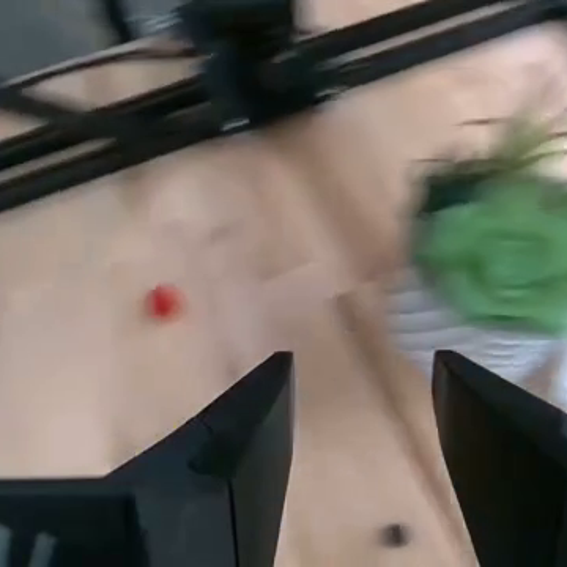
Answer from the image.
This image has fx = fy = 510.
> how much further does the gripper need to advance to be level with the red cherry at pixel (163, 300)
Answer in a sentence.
Along the gripper's pointing direction, the red cherry at pixel (163, 300) lies ahead of the fingertips by 306 millimetres.
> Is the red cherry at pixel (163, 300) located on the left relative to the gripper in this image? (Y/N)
Y
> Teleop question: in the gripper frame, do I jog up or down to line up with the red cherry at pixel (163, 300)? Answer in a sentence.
To aim directly at the red cherry at pixel (163, 300), the end effector must shift, in its own frame, down.
